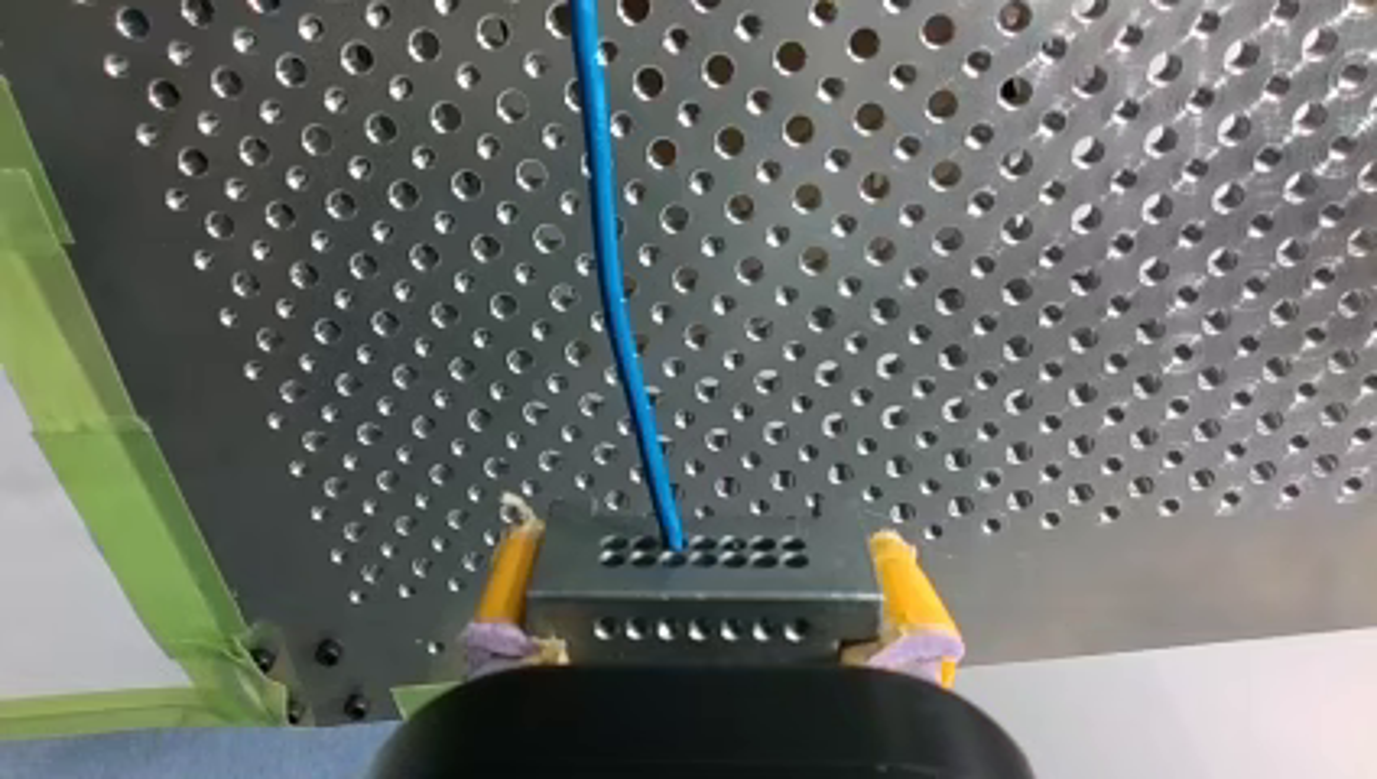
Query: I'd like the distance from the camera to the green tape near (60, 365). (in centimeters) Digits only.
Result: 33.3
